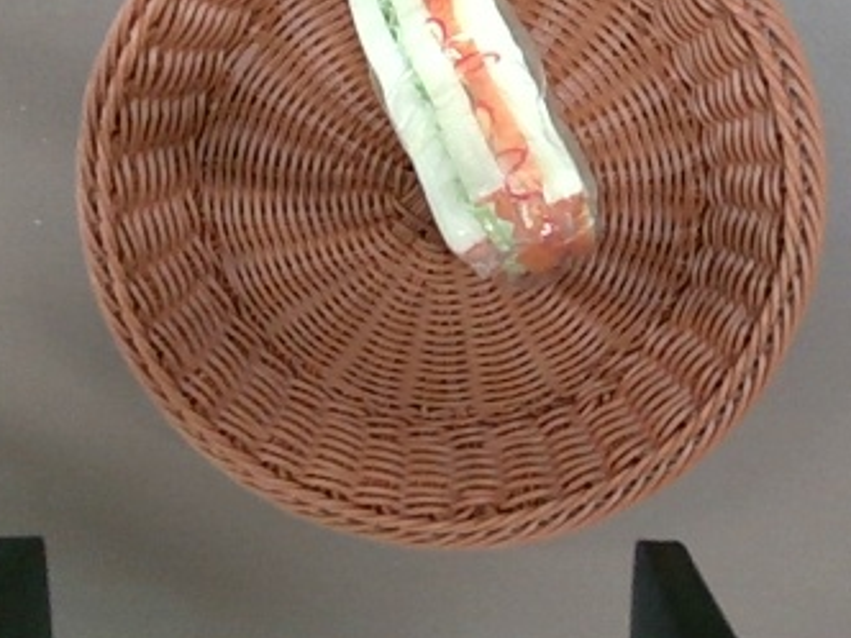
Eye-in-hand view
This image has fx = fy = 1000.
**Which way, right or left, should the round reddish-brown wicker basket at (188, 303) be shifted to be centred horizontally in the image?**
right

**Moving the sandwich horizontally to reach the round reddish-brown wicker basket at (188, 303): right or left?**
left

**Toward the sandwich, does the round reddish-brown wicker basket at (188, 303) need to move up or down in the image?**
up

